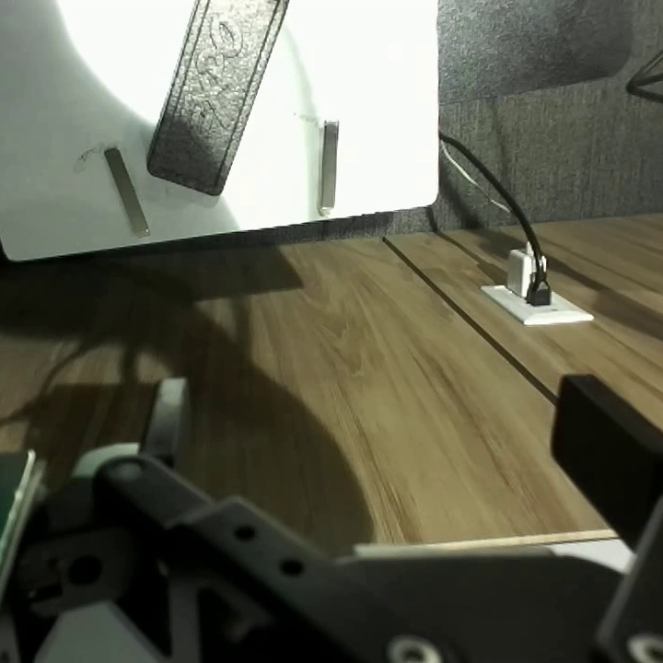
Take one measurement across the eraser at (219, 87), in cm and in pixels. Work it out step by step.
Physical size ≈ 5.1 cm
Edges: (175, 73), (255, 99)
Size in the image = √((255 − 175)² + (99 − 73)²) = 84 px
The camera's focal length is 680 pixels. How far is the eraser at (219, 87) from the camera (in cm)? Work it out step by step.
Depth = focal length × physical size / size in the image = 680 × 5.1 / 84 = 41.3 cm
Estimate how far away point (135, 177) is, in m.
0.450
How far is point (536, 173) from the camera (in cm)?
124.7
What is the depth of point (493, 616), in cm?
8.5
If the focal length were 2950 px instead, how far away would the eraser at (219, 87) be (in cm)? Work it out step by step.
Depth = focal length × physical size / size in the image = 2950 × 5.1 / 84 = 179.1 cm
